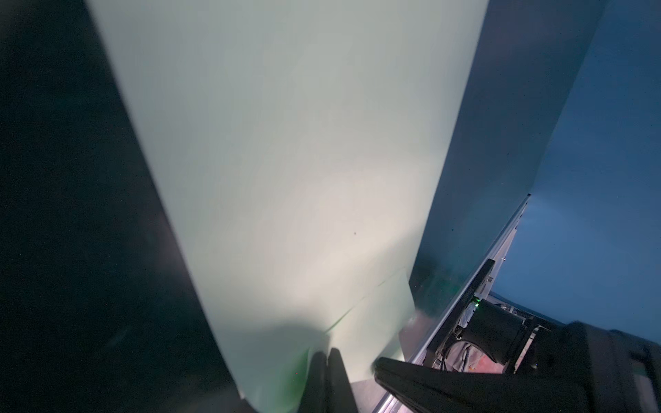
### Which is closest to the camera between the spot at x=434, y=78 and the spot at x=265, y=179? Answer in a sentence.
The spot at x=434, y=78 and the spot at x=265, y=179 differ in depth, and the closer of them is the spot at x=265, y=179.

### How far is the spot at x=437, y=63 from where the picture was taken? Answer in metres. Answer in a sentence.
In camera coordinates, the spot at x=437, y=63 has a depth of 0.070 m.

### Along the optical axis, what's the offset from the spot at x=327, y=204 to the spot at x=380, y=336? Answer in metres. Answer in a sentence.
How much farther the spot at x=380, y=336 is than the spot at x=327, y=204 from the camera: 0.073 m.

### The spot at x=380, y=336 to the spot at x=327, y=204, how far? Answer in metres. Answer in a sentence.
The spot at x=380, y=336 and the spot at x=327, y=204 are 0.106 m apart.

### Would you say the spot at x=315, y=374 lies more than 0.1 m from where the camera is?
no

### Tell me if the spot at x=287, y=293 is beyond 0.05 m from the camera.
yes

